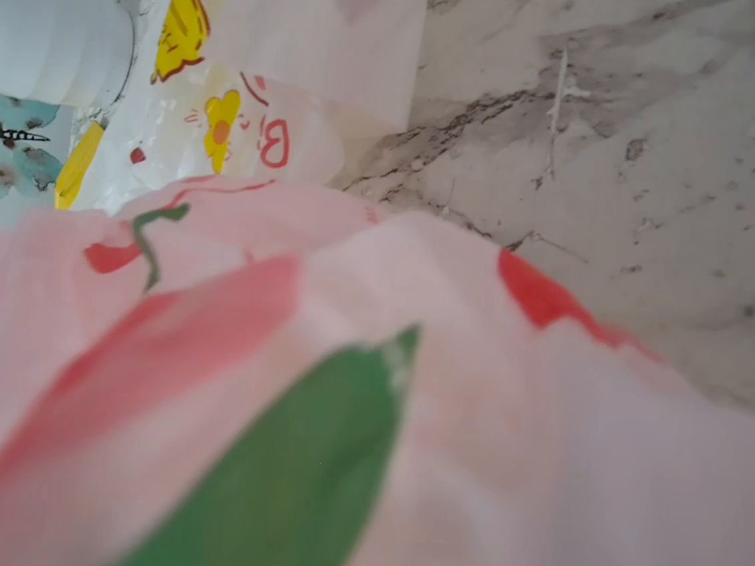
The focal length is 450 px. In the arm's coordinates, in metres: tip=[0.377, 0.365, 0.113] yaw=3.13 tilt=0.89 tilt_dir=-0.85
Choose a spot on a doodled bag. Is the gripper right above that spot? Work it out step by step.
Doodled bag: pixel (313, 4)
Going straight down, the gripper lands at: (505, 454)
Offset right in the image ≈ -0.034 m
Offset up in the image ≈ 0.150 m
Image right, in the arm's axes = (cos(yaw), sin(yaw)) = (cos(3.13), sin(3.13)) = (-1.000, 0.012)
Image up, in the arm's axes = (-sin(yaw), cos(yaw)) = (-0.012, -1.000)
Move = offset right × image right + offset up × image up = -0.034 × (-1.000, 0.012) + 0.150 × (-0.012, -1.000) = (0.032, -0.150) m
Goal = tip + move = (0.377, 0.365) + (0.032, -0.150) = (0.409, 0.215) m
Length of the move = √(0.032² + (-0.150)²) = 0.153 m
Lined up (within 0.02 m)? 0.153 ≥ 0.02, so no
